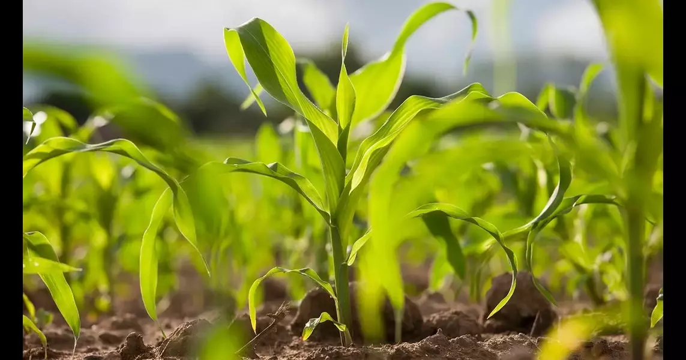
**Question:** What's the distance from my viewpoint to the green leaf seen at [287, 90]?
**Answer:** 0.895 m or so.

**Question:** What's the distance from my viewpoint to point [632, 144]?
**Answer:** 0.798 m or so.

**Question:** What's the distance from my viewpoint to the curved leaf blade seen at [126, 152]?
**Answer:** 0.871 m or so.

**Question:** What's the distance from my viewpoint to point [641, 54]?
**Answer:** 0.739 m or so.

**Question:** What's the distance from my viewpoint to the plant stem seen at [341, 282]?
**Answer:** 0.926 m or so.

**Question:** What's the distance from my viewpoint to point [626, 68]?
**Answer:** 0.763 m or so.

